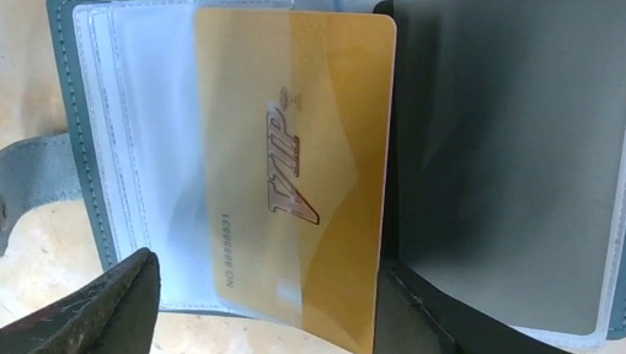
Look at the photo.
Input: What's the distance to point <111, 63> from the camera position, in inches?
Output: Approximately 5.6 in.
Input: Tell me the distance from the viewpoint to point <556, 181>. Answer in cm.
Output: Approximately 13.7 cm.
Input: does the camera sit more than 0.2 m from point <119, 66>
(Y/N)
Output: N.
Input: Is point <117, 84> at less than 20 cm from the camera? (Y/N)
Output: Y.
